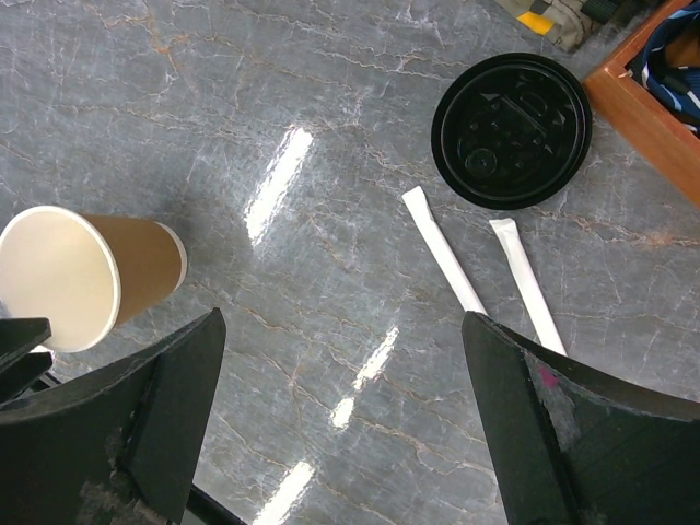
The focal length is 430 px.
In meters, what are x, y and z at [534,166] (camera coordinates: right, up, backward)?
(0.116, 0.060, -0.264)

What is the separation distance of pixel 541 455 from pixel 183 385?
0.088 m

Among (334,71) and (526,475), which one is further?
(334,71)

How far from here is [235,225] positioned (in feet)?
1.059

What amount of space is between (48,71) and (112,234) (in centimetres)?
18.3

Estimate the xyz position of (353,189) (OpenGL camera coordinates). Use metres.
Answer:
(0.004, 0.052, -0.300)

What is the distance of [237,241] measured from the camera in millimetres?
324

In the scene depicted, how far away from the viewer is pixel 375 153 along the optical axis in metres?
0.293

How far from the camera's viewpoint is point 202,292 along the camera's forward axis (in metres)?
0.338

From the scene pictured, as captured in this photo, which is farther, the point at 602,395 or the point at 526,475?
the point at 526,475

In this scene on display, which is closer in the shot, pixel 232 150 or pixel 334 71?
pixel 334 71

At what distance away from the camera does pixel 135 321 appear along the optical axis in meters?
0.355

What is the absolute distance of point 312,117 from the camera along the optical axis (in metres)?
0.298

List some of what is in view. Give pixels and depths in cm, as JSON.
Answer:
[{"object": "black lid", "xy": [512, 131], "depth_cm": 26.7}]

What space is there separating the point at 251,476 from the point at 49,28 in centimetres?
39.1

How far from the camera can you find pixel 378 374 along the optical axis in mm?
319

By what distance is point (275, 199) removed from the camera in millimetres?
313

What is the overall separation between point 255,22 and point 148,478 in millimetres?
295
